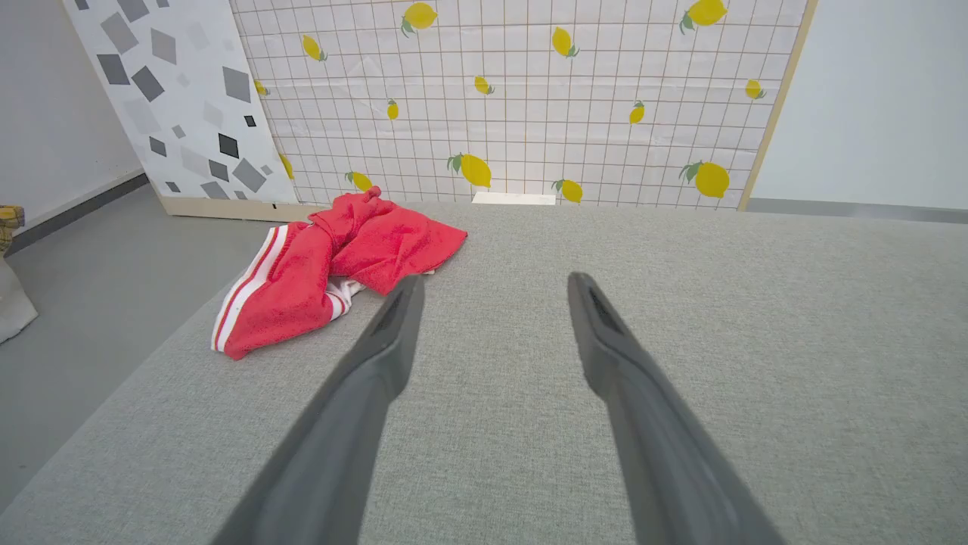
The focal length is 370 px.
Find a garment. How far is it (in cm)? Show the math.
Position in the image: (367, 243)
Edge pixels: (216, 317), (422, 215)
Size in pixels = √((422 − 216)² + (317 − 215)²) = 230 px
True size ≈ 19.1 cm
Depth = focal length × true size / size in pixels = 370 × 19.1 / 230 = 30.7 cm
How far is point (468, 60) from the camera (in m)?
0.832
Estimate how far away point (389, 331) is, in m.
0.087
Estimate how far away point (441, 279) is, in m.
0.341
